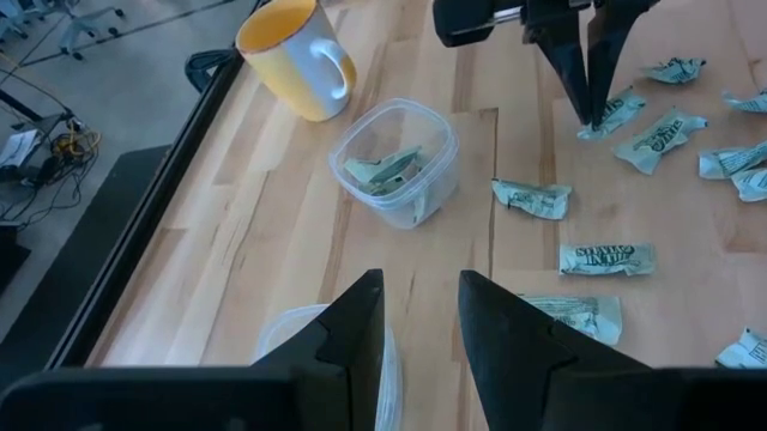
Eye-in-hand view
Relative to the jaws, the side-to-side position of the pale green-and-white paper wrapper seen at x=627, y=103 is 17.2cm to the right.
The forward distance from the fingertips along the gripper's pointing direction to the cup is 26.3cm.
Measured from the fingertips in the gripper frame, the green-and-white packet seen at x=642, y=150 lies 16.5cm to the right, 1.0cm up and 16.8cm forward.
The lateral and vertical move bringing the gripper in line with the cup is 9.4cm to the left and 8.1cm up.
